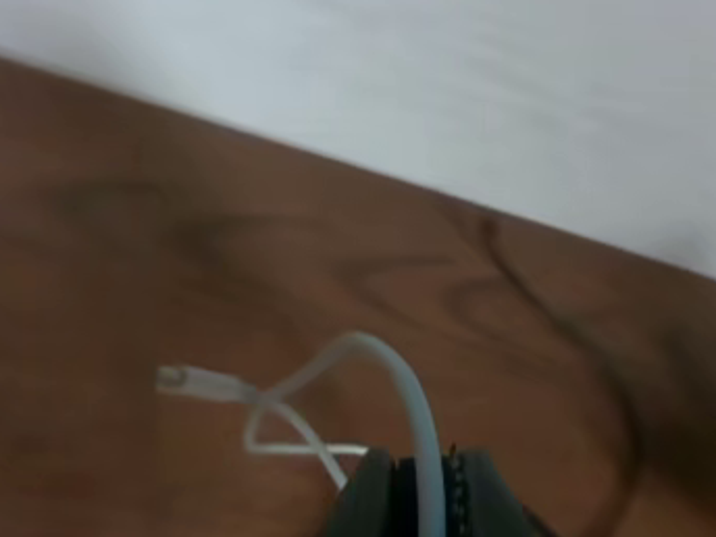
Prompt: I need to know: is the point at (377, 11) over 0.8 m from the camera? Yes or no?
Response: no

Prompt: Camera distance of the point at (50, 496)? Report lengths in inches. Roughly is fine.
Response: around 15 in

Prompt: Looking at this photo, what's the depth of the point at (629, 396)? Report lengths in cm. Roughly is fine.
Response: around 58 cm

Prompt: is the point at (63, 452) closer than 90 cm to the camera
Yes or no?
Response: yes

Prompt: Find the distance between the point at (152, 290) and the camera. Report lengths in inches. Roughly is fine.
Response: around 18 in

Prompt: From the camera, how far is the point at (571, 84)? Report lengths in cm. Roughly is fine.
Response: around 48 cm

